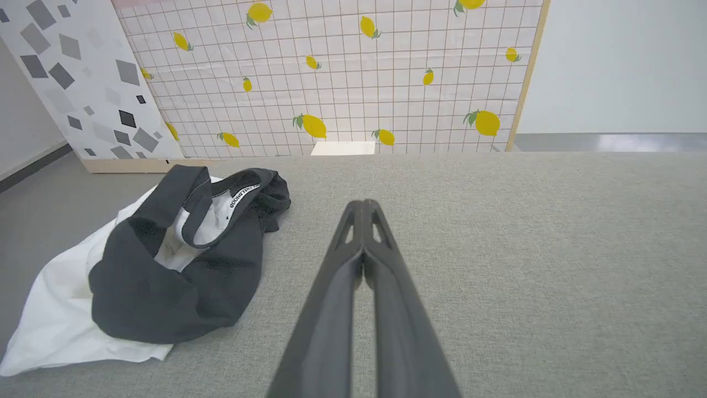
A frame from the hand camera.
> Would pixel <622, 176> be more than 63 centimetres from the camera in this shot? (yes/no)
No.
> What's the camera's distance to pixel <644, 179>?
About 33.8 centimetres.
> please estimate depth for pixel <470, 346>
About 19.9 centimetres.
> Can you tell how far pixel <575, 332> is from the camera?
About 19.8 centimetres.
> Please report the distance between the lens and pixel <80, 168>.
About 128.9 centimetres.
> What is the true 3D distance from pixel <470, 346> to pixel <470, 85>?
About 81.5 centimetres.
